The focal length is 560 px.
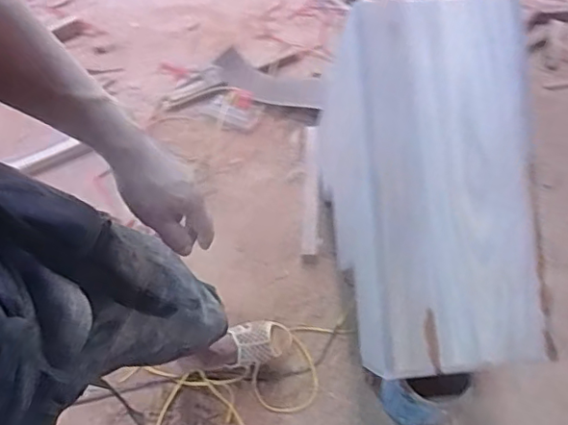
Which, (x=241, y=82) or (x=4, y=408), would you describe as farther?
(x=241, y=82)

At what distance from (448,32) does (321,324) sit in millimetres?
726

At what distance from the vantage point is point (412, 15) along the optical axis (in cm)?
93.7

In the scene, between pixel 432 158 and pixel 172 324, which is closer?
pixel 172 324

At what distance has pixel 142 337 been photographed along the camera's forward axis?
0.70m

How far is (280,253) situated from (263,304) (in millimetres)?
151

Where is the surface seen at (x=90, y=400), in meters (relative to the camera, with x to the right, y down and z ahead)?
(-0.432, 0.423, 1.248)

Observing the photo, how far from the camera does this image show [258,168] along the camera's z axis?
5.498ft

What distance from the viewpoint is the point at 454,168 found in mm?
940

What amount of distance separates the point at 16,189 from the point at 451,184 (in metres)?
0.67

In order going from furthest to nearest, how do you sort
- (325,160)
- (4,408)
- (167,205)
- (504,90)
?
(325,160) → (504,90) → (167,205) → (4,408)

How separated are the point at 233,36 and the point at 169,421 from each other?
1.34 meters

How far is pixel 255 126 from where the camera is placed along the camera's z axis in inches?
69.12

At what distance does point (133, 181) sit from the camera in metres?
0.54

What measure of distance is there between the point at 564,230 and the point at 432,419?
72.8 centimetres

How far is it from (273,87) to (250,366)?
908 millimetres

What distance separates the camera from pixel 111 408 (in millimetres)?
1239

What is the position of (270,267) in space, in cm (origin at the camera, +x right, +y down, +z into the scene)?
(-3.4, 14.6, 144.5)

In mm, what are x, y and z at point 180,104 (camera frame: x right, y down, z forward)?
(-313, -326, 1797)

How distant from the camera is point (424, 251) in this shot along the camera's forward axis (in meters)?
0.91

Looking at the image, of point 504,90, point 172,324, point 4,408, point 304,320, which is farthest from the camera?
point 304,320

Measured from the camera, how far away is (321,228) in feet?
4.92

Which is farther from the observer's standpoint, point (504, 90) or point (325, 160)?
point (325, 160)
